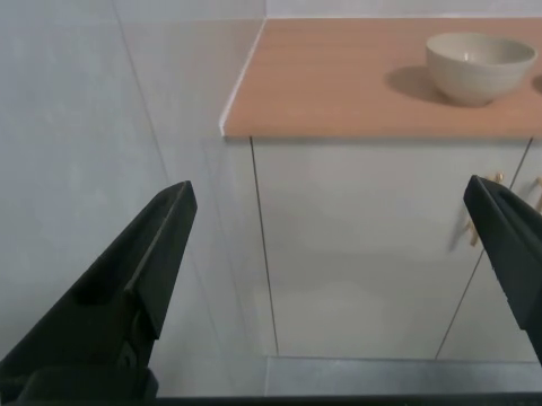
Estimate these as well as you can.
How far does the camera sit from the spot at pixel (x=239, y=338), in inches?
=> 25
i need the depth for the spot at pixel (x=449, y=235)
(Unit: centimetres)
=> 60
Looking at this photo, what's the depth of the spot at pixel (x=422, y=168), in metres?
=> 0.52
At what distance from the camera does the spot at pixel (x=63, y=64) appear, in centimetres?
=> 19
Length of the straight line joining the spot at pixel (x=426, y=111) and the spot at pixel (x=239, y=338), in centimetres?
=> 47
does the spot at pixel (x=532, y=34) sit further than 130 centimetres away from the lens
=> no
